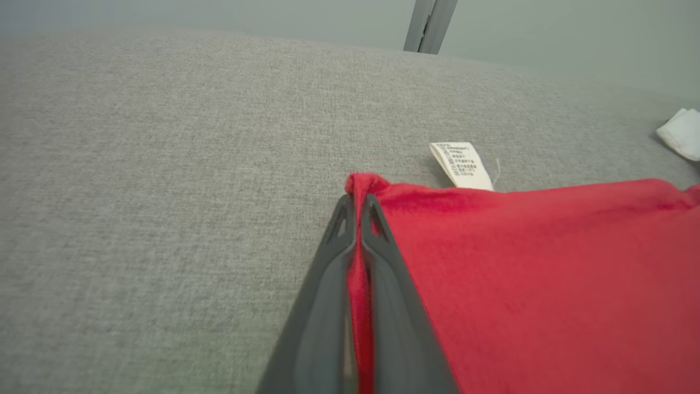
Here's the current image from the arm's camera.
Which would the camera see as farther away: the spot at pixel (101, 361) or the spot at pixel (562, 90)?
The spot at pixel (562, 90)
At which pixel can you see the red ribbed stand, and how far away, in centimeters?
No red ribbed stand visible
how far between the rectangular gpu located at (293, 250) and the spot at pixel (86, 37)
Not visible
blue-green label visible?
No
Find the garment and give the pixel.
(547, 274)
